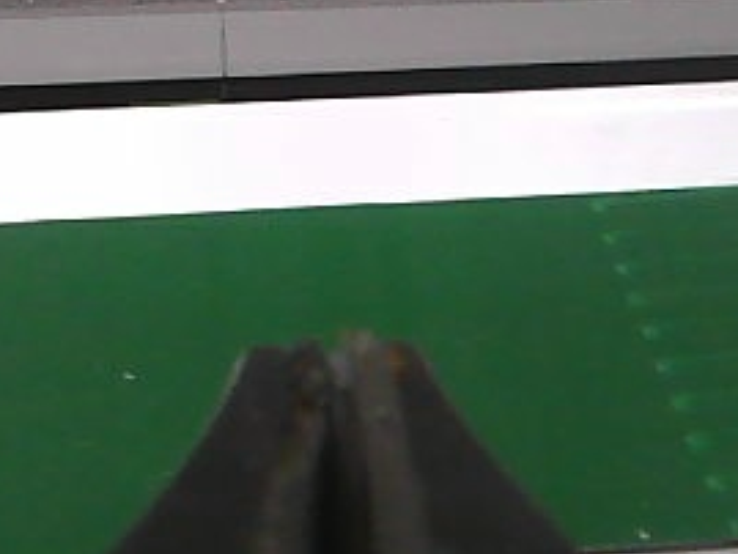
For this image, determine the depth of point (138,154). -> Roughly 23.6 inches
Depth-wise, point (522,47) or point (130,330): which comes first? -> Point (130,330)
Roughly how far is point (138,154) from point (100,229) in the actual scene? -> Roughly 5.9 inches
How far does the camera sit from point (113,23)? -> Roughly 23.9 inches
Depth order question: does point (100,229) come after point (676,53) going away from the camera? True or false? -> False
